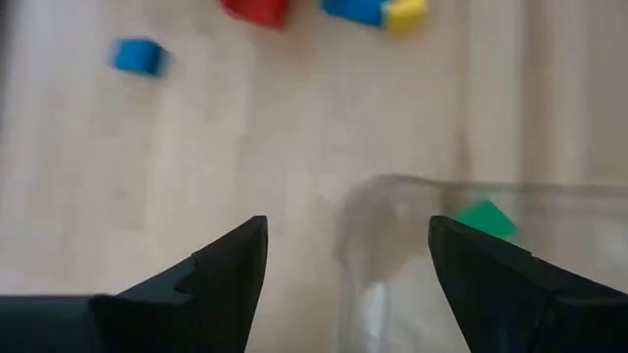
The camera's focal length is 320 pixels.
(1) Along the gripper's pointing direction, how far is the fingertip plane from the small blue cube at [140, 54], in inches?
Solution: 8.7in
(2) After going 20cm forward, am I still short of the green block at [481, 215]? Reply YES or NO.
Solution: NO
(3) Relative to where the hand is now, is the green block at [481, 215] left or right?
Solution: right
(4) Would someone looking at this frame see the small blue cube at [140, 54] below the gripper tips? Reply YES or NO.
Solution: NO
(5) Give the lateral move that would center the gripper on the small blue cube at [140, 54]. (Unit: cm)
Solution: left by 17.6cm
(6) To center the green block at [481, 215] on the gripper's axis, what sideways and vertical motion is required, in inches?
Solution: right by 4.3in, down by 1.9in
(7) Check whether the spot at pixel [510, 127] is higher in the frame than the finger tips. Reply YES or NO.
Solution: YES
